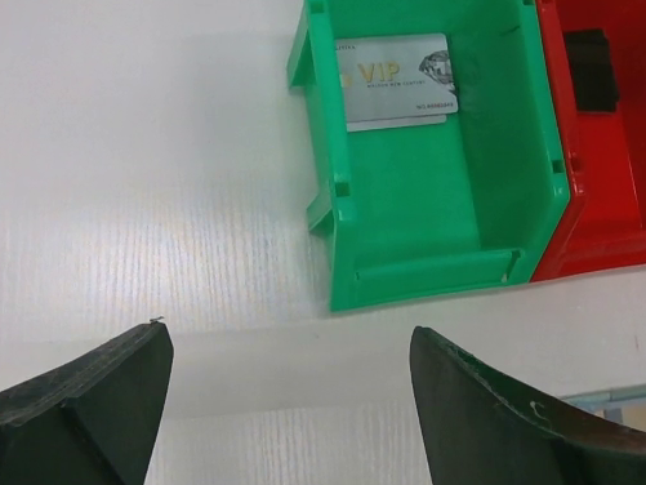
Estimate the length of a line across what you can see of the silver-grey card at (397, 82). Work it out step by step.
True span ~ 5.8 cm
Edge pixels: (393, 36), (401, 126)
Span in pixels = sqrt((401 - 393)**2 + (126 - 36)**2) = 90 px
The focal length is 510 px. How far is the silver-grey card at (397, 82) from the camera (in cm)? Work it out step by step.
Depth = focal length * true span / span in pixels = 510 * 5.8 / 90 = 32.9 cm
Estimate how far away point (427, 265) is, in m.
0.27
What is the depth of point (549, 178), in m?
0.25
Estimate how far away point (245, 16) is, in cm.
31.2
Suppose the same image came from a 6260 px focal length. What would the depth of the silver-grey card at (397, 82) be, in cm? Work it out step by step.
Depth = focal length * true span / span in pixels = 6260 * 5.8 / 90 = 403.4 cm
